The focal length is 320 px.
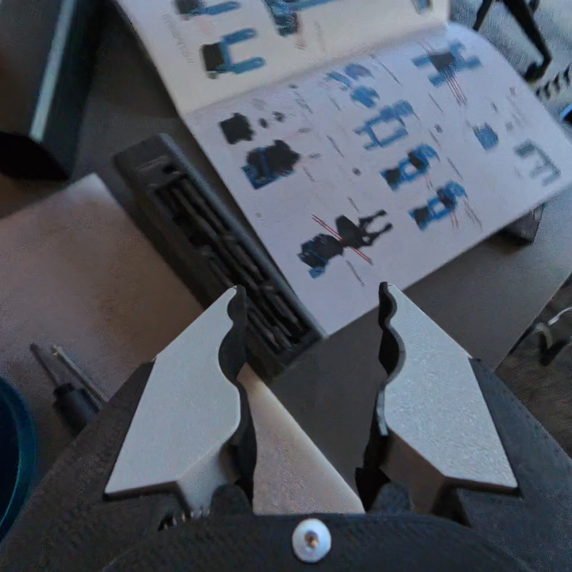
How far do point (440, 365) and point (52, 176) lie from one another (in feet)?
0.900

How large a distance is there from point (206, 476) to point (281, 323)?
0.124 meters

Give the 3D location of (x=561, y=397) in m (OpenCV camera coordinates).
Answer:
(0.849, 0.343, 0.888)

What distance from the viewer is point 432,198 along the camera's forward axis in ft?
0.850

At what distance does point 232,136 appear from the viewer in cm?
27.2

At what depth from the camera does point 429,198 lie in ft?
0.850

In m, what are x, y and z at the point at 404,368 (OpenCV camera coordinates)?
(0.033, 0.023, 0.084)

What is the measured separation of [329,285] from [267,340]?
0.075 meters

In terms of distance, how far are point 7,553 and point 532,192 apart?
349 mm

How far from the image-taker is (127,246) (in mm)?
235

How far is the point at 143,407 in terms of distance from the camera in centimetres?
7.9

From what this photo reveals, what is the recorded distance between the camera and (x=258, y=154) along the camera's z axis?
26.7 centimetres

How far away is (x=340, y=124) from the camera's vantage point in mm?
278

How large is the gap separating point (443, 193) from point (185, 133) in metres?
0.210

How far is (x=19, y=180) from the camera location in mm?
250

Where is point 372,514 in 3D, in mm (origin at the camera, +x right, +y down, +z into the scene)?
(14, 38, 49)

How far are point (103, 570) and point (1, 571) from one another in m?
0.018

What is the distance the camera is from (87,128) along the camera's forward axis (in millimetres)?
269
